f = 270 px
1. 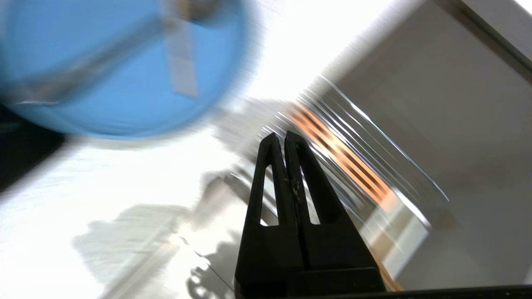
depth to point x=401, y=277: 0.519 m.
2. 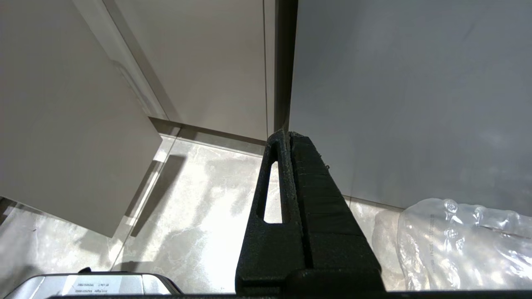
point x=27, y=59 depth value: 0.399 m.
